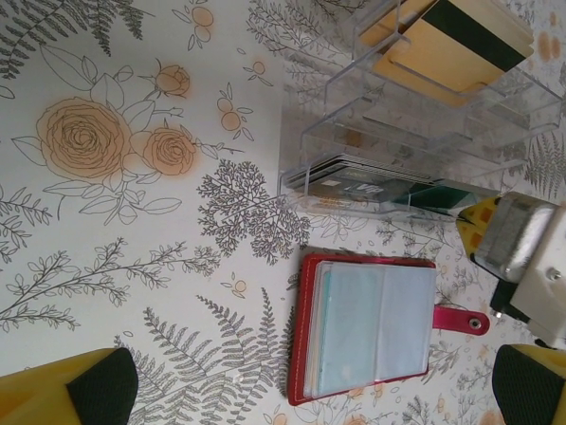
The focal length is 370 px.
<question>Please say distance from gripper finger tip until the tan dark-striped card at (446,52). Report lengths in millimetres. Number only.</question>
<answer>185</answer>
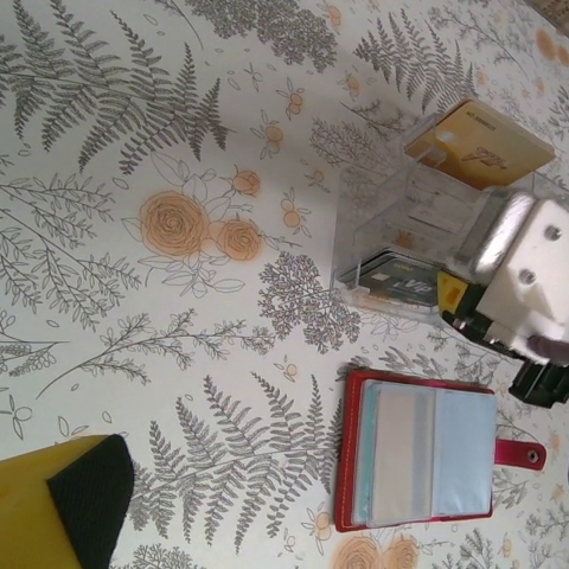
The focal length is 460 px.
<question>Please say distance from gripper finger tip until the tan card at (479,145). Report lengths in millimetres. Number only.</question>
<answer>237</answer>
